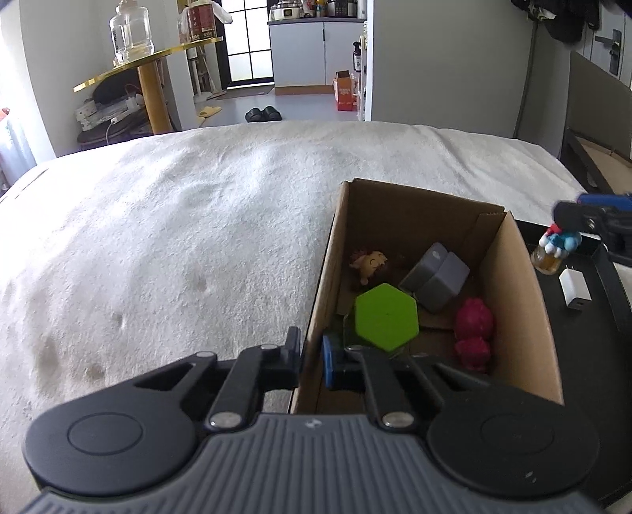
For the spot at pixel (207, 424) and the spot at pixel (394, 191), which is farther from the camera? Use a full sentence. -> Of the spot at pixel (207, 424) and the spot at pixel (394, 191), the camera is farther from the spot at pixel (394, 191).
Locate a brown cardboard box with one point. (Use 'None' if it's out of view.) -> (521, 316)
Identify the one closer to the camera: the spot at pixel (350, 54) or the big bed @ (178, 245). Use a full sentence. (Use 'None' if it's out of view.) -> Out of the spot at pixel (350, 54) and the big bed @ (178, 245), closest to the camera is the big bed @ (178, 245).
